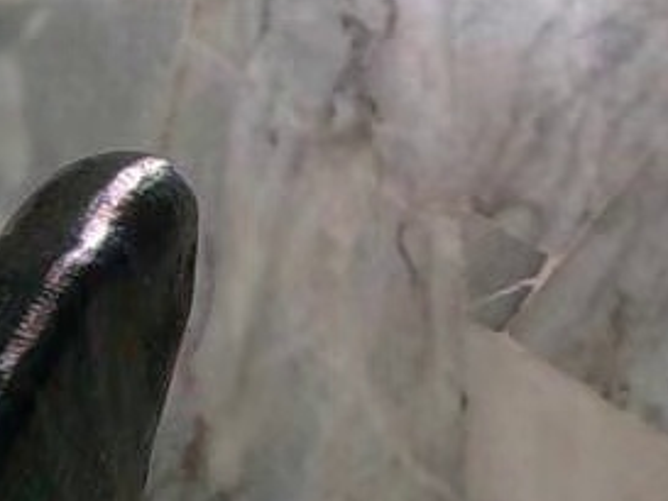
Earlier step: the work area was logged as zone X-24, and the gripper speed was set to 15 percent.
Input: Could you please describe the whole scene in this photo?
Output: A shiny black object with a rounded end reaches in from the left, with a bright streak of light along it. Behind it is a grey, marble-like surface with darker veins and some pale lines, and there is a plain beige patch at the lower right. The picture is rather blurry.
Input: How far away from the viewer does the marble floor at pixel (400, 59) sit? [centimeters] Roughly is fine. Just the number.
Output: 106
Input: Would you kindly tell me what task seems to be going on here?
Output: No clear task is visible.
Input: i need the depth for the spot at pixel (329, 167)
[centimeters] Roughly is fine. Just the number.
Output: 98
Input: I'd like the distance from the camera to the spot at pixel (617, 64). [centimeters] Roughly is fine. Just the number.
Output: 103
Input: From the camera's point of view, is the spot at pixel (179, 304) or the spot at pixel (571, 169) farther away?
Output: spot at pixel (571, 169)
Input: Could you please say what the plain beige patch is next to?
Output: The grey, veined marble-like surface.
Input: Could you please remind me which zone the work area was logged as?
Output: The work area was logged as zone X-24.
